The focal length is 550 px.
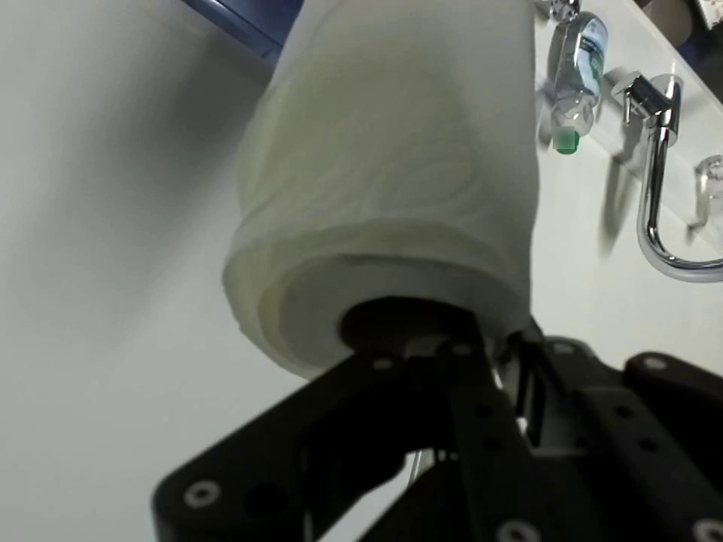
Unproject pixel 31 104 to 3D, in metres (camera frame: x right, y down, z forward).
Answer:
(-0.293, -0.148, 0.500)

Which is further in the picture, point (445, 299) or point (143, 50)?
point (143, 50)

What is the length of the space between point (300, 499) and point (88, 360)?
0.471m

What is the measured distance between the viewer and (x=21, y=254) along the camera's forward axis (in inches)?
18.81

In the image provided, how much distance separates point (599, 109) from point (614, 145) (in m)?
0.076

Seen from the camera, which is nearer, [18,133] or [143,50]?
[18,133]

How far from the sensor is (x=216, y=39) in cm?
61.7

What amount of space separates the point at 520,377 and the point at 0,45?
0.549 m

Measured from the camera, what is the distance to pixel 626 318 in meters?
0.864

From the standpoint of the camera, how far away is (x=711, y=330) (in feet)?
3.416

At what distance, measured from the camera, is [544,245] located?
2.501ft

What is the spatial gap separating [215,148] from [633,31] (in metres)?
0.630

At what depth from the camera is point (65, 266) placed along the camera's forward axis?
49.7 cm

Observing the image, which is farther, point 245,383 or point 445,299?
point 245,383

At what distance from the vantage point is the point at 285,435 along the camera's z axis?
98 millimetres

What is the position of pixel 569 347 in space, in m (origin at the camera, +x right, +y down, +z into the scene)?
(0.049, 0.018, 0.129)

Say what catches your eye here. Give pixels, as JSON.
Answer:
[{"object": "tilted paper towel roll", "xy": [388, 135]}]

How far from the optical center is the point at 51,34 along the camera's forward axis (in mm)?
521
